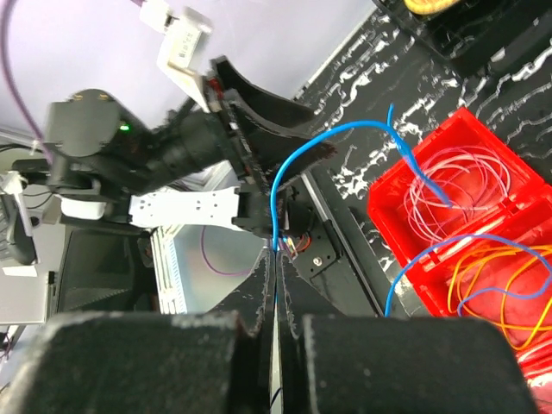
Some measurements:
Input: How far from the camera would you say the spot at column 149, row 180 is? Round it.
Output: 13 inches
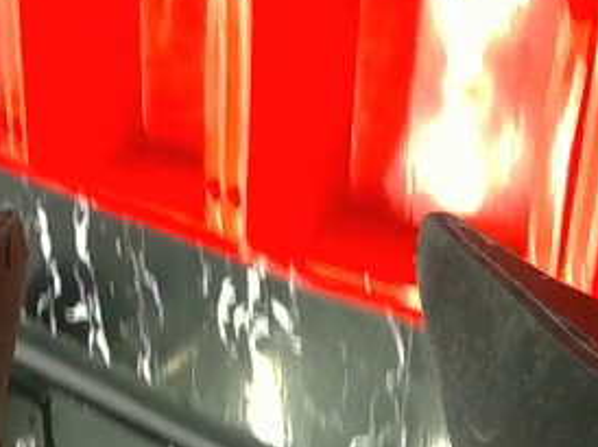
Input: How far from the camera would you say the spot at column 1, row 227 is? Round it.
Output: 5 inches
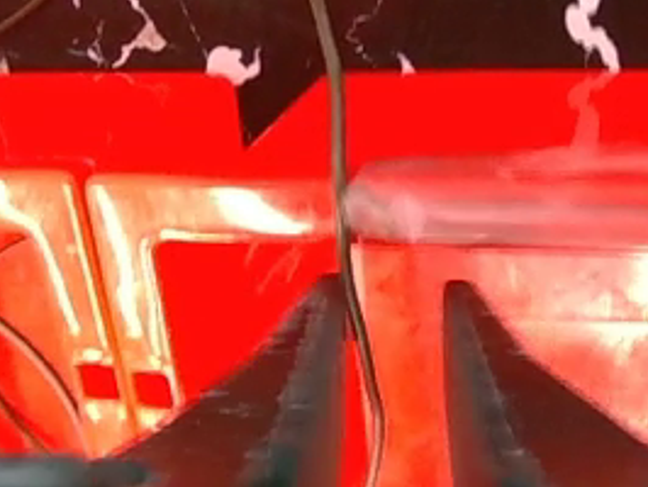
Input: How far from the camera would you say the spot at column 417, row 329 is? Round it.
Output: 9 inches
